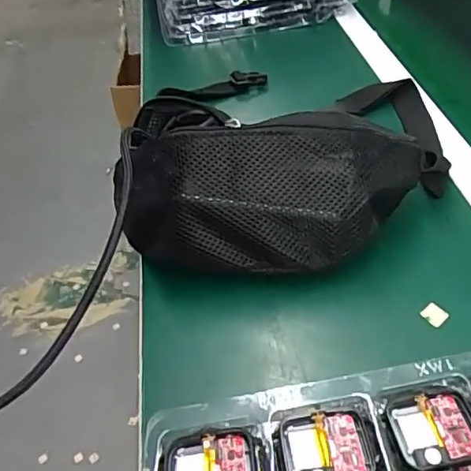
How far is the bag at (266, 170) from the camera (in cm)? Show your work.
Edge pixels: (128, 189), (448, 172)
Actual size ≈ 26.7 cm
Size in the image = √((448 − 128)² + (189 − 172)²) = 320 px
Focal length ≈ 520 px
Depth = focal length × actual size / size in the image = 520 × 26.7 / 320 = 43.4 cm
